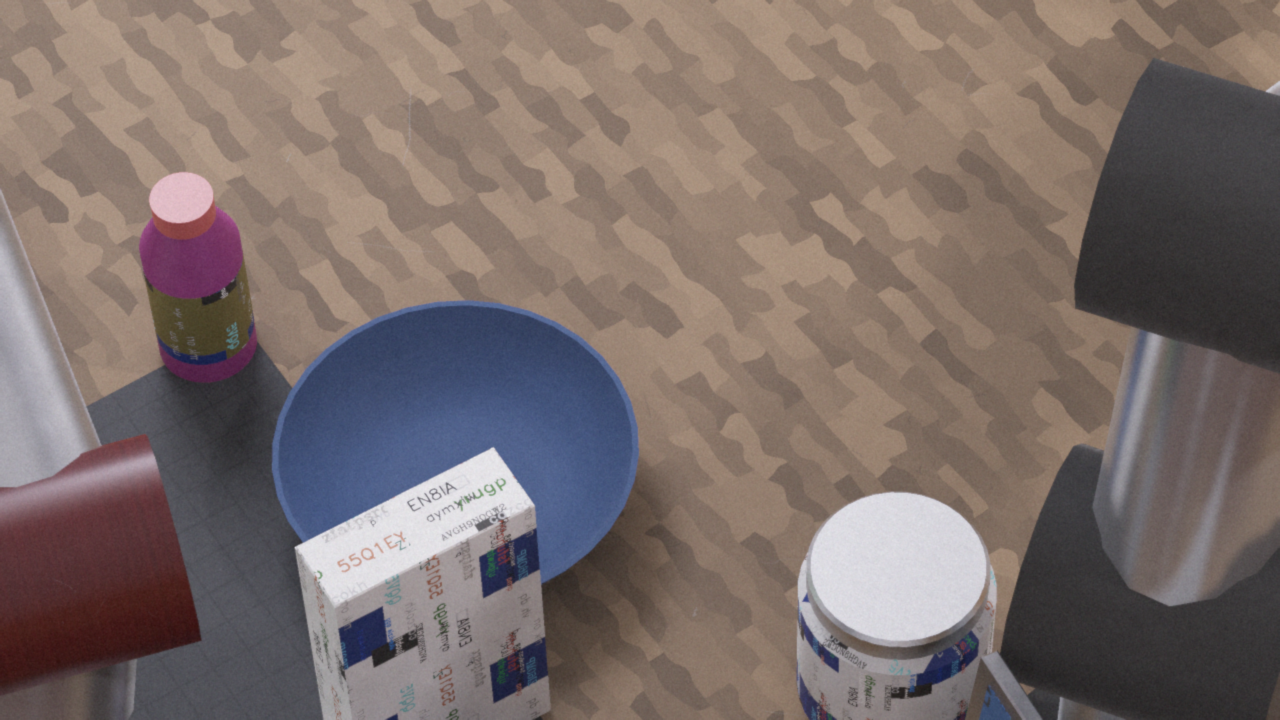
> At what distance from the camera does the point at (1103, 432) appear? Roughly is fine.
Approximately 2.0m.
> Compare the depth of the point at (322, 293) and the box @ (431, 603); which is closer to the camera?
The box @ (431, 603).
> What is the distance between the camera and the jar @ (893, 611)? Roughly is fine.
Approximately 1.8m.
> Can you tell how far the bottle @ (196, 282) is from the camera? Roughly is fine.
Approximately 2.0m.
> Find the distance between the bowl @ (453, 410) and the camera. Roughly is fine.
Approximately 2.0m.
> When you look at this picture and think about how far things are from the camera, which would you say is nearer, the point at (1217, 147) or the point at (706, 462)?
The point at (1217, 147).
